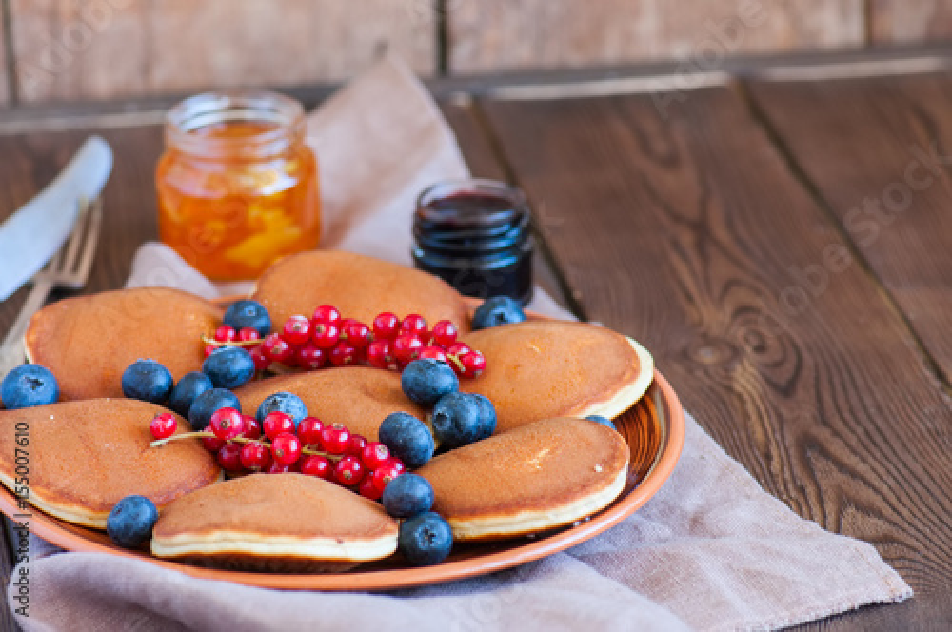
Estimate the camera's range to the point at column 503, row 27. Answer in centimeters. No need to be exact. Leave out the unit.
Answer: 105
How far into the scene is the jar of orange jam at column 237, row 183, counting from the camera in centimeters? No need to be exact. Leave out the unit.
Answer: 80
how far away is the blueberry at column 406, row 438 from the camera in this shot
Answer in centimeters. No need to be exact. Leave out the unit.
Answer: 60
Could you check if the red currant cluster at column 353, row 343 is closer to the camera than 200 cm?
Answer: Yes.
